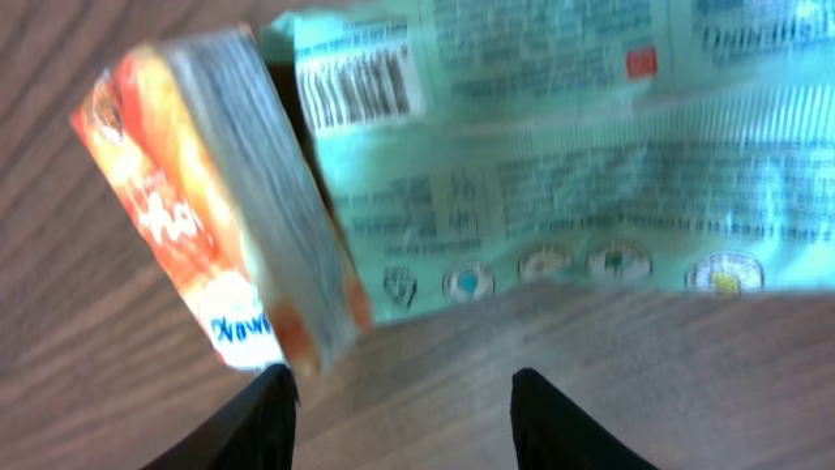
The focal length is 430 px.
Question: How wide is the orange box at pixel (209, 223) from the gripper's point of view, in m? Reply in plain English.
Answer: The width of the orange box at pixel (209, 223) is 0.040 metres.

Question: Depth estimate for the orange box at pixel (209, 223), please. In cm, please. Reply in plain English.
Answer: The z-distance from the camera to the orange box at pixel (209, 223) is 8.5 centimetres.

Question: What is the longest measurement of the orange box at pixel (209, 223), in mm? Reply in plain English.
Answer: Measured end to end, the orange box at pixel (209, 223) is approximately 67 millimetres.

